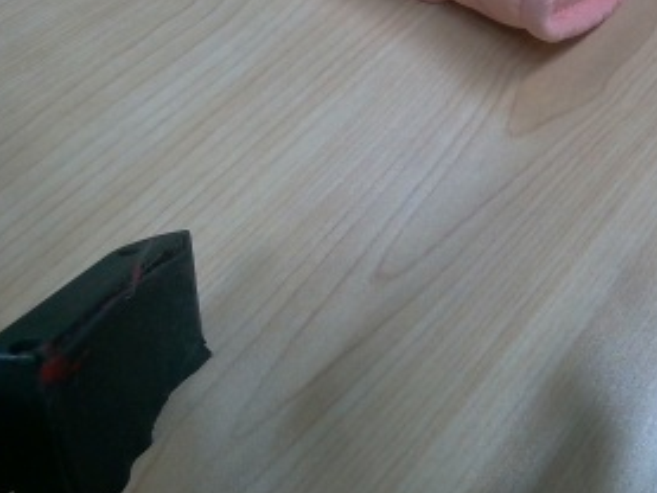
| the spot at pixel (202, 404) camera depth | 12.4 centimeters. |
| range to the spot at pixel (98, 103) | 17.7 centimeters. |
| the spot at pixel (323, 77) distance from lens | 16.7 centimeters. |
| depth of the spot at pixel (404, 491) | 10.7 centimeters. |
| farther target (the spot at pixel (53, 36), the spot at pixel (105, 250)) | The spot at pixel (53, 36). |
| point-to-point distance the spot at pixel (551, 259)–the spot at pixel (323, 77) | 9.3 centimeters. |
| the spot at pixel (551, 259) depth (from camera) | 12.5 centimeters. |
